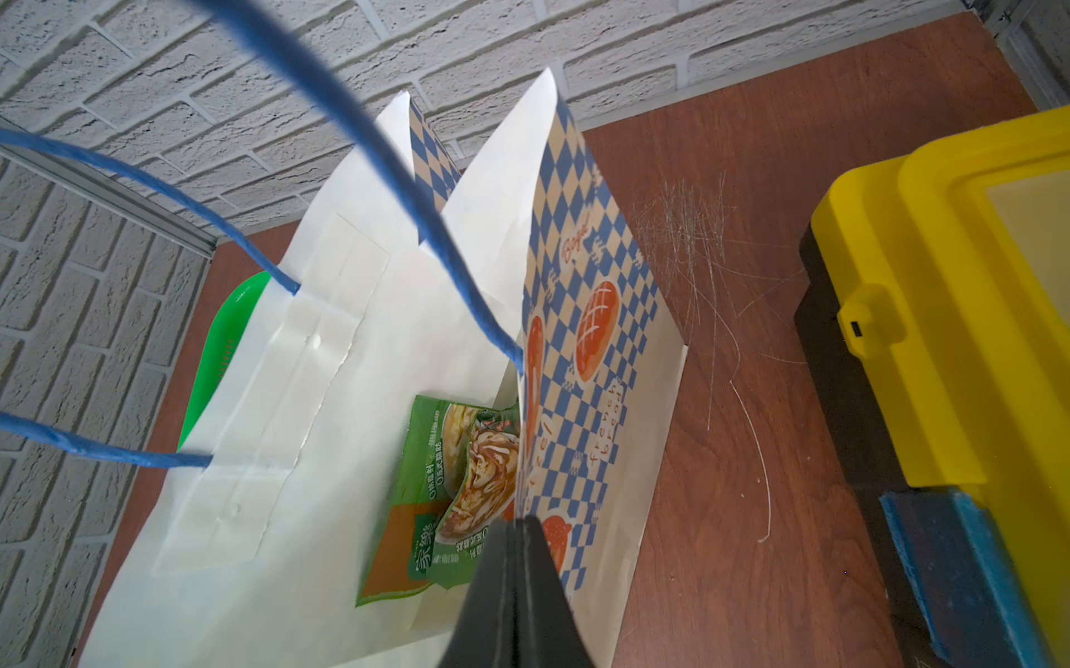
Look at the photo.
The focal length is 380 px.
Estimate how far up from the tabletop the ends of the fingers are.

Approximately 26.0 cm

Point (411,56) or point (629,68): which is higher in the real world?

Point (411,56)

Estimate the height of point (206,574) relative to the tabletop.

Approximately 21.2 cm

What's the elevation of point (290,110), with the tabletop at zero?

Approximately 14.2 cm

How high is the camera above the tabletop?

Approximately 36.0 cm

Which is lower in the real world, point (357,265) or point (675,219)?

Point (675,219)

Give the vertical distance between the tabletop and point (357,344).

Approximately 20.0 cm

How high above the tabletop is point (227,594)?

Approximately 20.1 cm

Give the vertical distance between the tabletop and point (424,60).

Approximately 12.9 cm

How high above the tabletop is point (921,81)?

Approximately 0.0 cm

